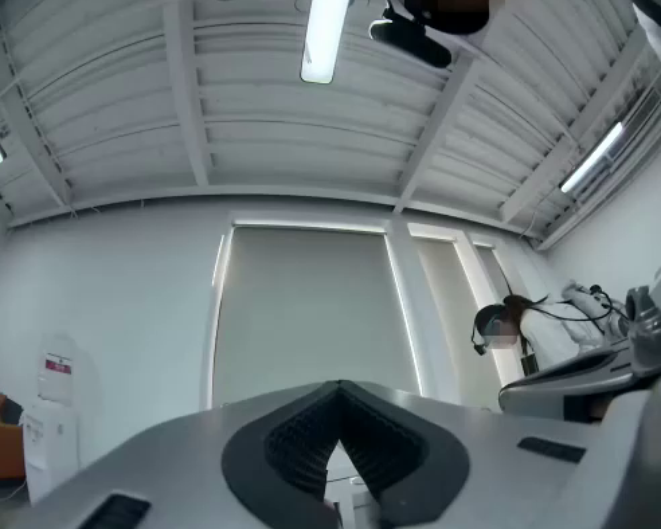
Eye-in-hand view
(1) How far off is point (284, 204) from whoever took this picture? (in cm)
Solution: 190 centimetres, roughly.
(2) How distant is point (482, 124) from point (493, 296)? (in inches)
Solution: Looks like 67 inches.
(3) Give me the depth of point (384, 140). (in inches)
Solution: The depth is 64 inches.
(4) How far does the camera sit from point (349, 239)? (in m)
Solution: Approximately 2.01 metres.
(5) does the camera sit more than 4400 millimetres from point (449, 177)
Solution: No
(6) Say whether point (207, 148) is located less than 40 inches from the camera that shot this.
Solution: No
